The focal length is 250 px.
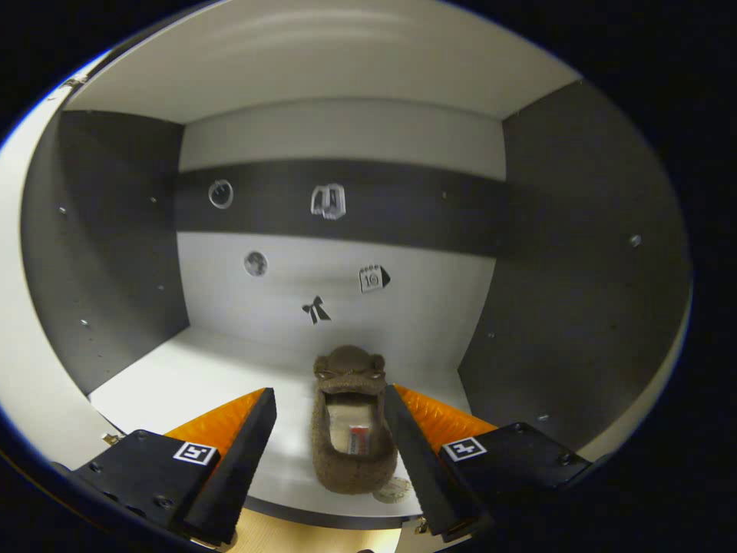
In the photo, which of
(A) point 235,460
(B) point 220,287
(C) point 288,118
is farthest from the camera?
(B) point 220,287

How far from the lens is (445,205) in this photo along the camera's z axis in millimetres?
294

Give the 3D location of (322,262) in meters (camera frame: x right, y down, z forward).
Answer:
(-0.061, -0.022, 0.321)

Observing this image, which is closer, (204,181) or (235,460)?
(235,460)

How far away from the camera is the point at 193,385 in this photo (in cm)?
23.6

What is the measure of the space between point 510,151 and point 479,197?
0.313 feet

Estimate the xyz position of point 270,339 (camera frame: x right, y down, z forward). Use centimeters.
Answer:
(-15.7, 11.6, 36.3)

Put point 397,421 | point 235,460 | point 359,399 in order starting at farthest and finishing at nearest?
point 359,399, point 397,421, point 235,460

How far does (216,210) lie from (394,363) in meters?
0.387

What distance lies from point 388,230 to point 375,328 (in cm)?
15.6

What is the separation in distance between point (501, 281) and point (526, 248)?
6.8cm

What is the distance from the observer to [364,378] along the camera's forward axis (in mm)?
220

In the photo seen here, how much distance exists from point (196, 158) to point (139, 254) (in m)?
0.195

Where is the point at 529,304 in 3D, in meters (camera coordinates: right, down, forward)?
(0.174, 0.031, 0.219)

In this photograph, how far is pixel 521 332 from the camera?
8.73 inches

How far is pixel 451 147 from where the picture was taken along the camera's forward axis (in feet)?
0.888

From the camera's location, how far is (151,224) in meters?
0.251

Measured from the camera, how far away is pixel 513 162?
0.245 metres

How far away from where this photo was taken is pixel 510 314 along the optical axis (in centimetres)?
25.3

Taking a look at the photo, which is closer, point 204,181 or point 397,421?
point 397,421

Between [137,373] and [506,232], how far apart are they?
0.567m

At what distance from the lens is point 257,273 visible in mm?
330

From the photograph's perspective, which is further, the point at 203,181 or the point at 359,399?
the point at 203,181
